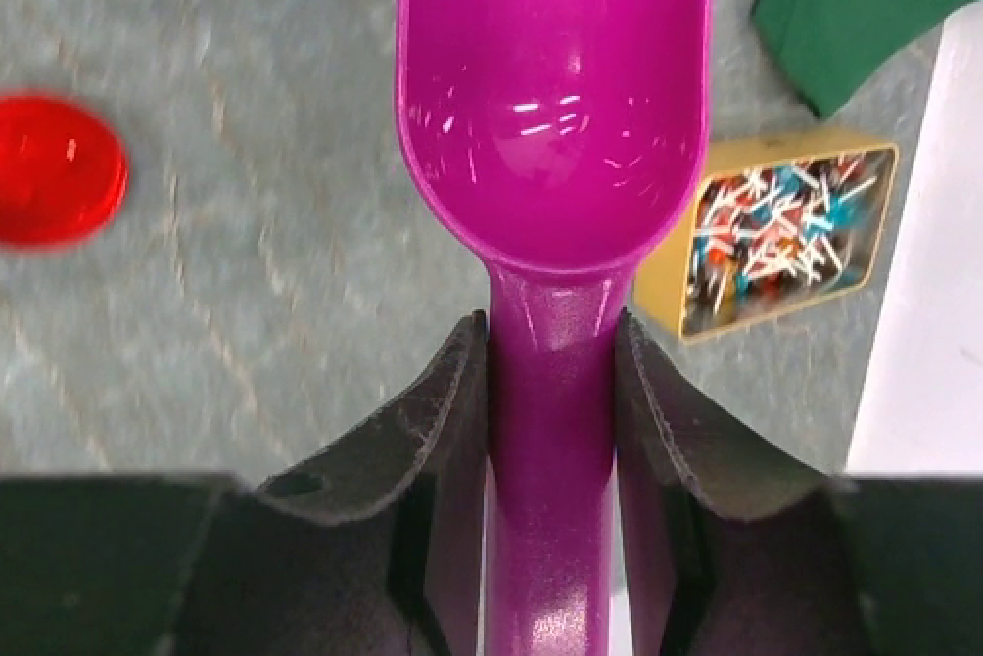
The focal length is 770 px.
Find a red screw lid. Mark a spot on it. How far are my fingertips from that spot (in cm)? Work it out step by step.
Where the fingertips would meet: at (554, 338), depth ≈ 14.9 cm
Red screw lid: at (34, 175), depth ≈ 30.5 cm
Ahead = object depth − fingertip depth = 30.5 − 14.9 = 15.6 cm
Right of the fingertips ≈ -21.1 cm
Down from the fingertips ≈ -4.3 cm
Straight-line distance = √(ahead² + right² + down²) = √(15.6² + (-21.1)² + (-4.3)²) = 26.6 cm
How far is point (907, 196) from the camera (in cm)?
66.6
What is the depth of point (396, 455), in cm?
8.4
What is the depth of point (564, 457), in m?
0.130
